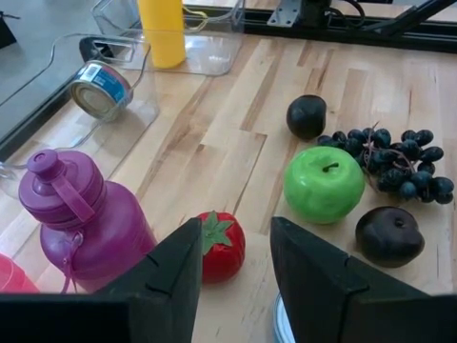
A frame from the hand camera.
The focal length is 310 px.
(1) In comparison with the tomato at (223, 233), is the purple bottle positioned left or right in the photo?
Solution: left
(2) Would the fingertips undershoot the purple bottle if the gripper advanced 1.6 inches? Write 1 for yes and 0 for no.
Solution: 1
